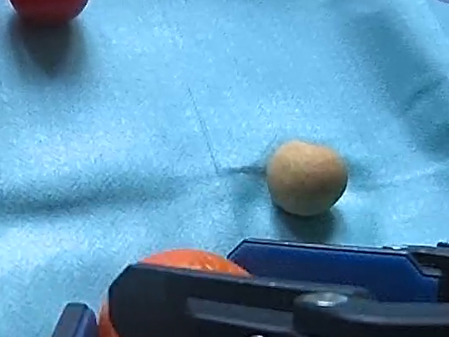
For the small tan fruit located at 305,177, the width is 2.7 cm.
